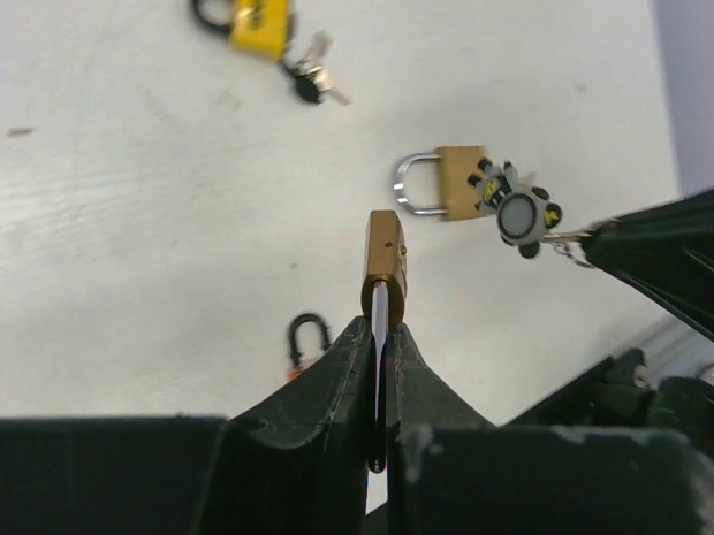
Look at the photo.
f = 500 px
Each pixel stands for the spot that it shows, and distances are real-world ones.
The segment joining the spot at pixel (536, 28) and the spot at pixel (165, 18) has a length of 36.7 centimeters.
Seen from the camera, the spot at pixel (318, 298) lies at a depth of 39.6 centimeters.
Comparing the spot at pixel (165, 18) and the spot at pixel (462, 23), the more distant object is the spot at pixel (462, 23).
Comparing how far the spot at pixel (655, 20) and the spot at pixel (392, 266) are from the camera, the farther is the spot at pixel (655, 20).
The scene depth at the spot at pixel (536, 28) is 51.0 centimeters.
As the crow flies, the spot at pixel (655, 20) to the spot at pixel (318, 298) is 58.8 centimeters.
